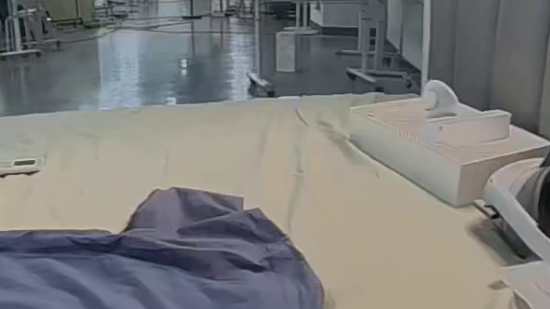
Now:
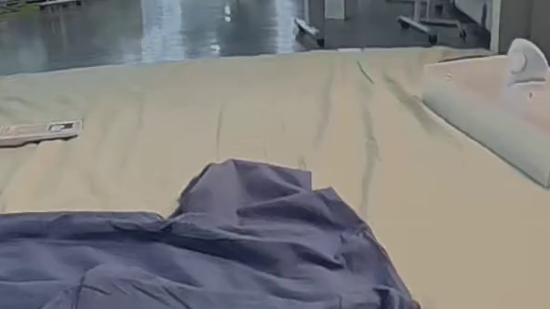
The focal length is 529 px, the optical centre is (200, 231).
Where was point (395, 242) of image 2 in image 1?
[312, 252]
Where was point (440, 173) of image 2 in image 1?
[358, 198]
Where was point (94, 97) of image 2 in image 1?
[54, 138]
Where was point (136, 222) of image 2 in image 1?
[91, 238]
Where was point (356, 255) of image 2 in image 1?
[278, 259]
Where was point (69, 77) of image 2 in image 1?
[29, 121]
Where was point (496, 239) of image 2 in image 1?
[403, 248]
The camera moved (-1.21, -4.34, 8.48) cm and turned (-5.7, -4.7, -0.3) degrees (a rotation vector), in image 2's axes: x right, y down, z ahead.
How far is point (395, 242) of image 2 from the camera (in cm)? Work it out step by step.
Same point in image 1: (312, 252)
Lens distortion: too large to triangulate
Depth ~ 47.9 cm
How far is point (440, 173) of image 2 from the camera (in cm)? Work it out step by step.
Same point in image 1: (358, 198)
Lens distortion: too large to triangulate
Depth ~ 58.1 cm
